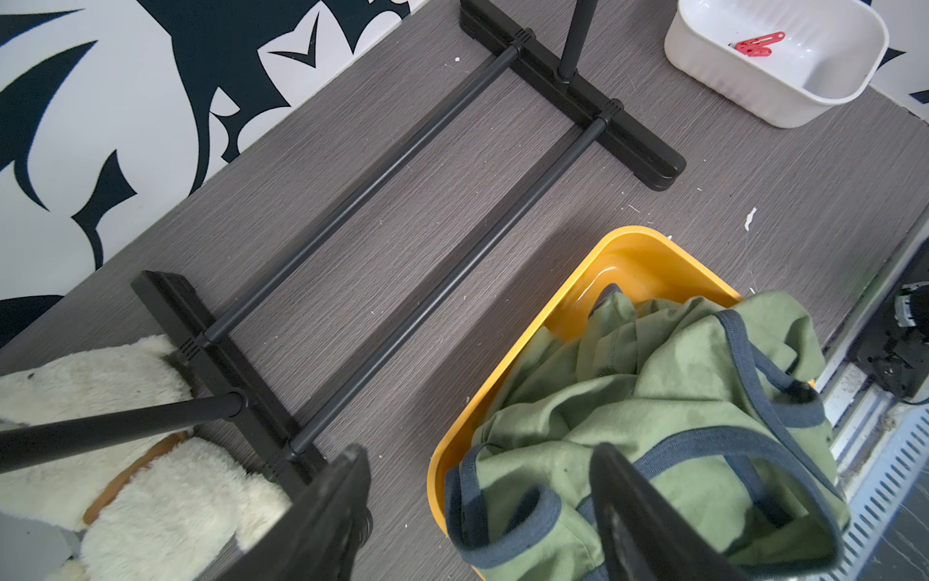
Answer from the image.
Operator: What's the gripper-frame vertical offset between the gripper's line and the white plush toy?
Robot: down: 0.21 m
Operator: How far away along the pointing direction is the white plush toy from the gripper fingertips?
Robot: 0.12 m
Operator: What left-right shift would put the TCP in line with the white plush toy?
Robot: left: 0.28 m
